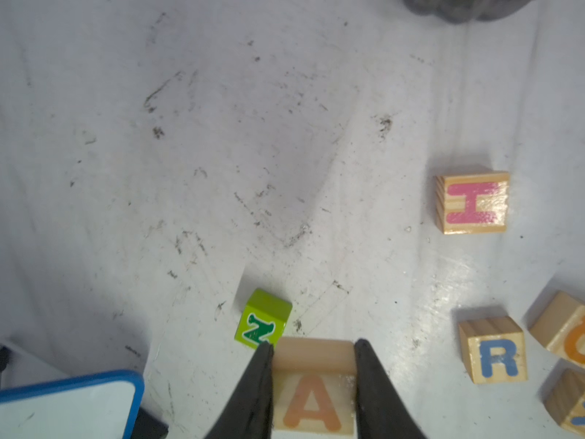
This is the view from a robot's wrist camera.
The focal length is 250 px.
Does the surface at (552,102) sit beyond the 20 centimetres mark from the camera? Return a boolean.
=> false
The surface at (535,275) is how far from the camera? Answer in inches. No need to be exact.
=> roughly 5 inches
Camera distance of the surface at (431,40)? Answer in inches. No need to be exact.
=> roughly 5 inches
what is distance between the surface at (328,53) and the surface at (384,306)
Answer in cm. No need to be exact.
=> roughly 15 centimetres
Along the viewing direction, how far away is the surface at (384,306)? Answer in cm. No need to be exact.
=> roughly 16 centimetres
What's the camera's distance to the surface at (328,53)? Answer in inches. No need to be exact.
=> roughly 5 inches
